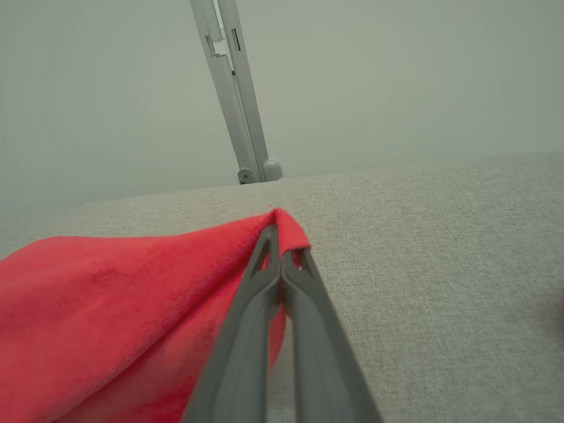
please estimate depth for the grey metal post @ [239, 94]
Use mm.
559 mm

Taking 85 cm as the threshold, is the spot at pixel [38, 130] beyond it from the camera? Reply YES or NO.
NO

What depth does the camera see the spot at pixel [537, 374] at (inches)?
5.6 in

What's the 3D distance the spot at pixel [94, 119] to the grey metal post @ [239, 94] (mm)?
318 mm

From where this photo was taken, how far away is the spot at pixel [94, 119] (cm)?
59.4 cm

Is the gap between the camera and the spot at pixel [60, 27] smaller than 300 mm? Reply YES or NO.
NO

